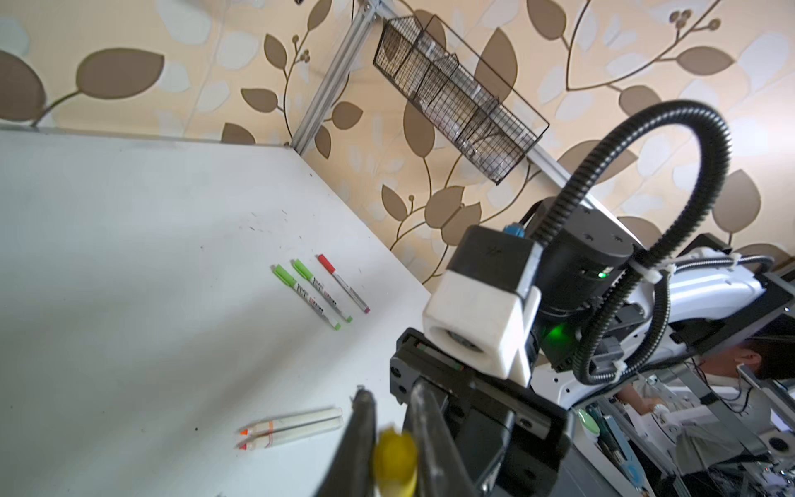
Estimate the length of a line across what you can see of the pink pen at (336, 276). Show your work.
True span: about 14.2 cm
Endpoints: (318, 255), (368, 312)
Span in pixels = sqrt((368 - 318)^2 + (312 - 255)^2) = 76 px
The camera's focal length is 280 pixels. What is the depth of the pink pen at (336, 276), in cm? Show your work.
Depth = focal length * true span / span in pixels = 280 * 14.2 / 76 = 52.3 cm
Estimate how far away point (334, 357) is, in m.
0.425
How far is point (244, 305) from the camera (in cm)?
38.5
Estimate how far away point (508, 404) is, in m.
0.148
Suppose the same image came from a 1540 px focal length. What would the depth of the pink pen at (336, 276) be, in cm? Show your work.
Depth = focal length * true span / span in pixels = 1540 * 14.2 / 76 = 287.7 cm
